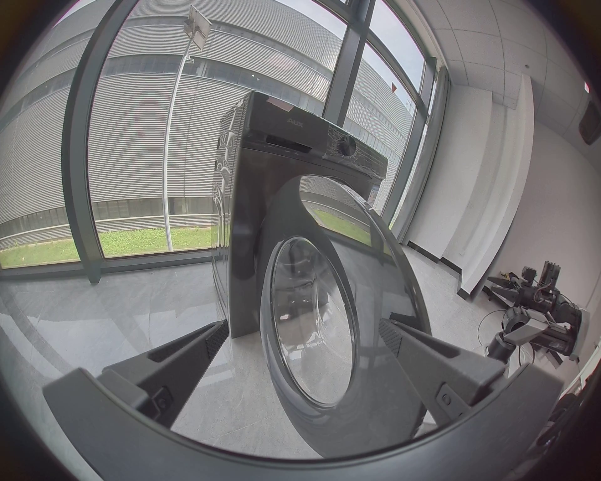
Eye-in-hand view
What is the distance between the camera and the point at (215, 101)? Maybe 637 millimetres.
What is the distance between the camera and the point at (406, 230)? Maybe 2333 millimetres.
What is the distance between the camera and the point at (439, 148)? Maybe 1712 millimetres.
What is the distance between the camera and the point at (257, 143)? Maybe 306 millimetres.
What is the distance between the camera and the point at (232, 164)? Maybe 324 millimetres.
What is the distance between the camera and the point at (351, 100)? Maybe 952 millimetres.
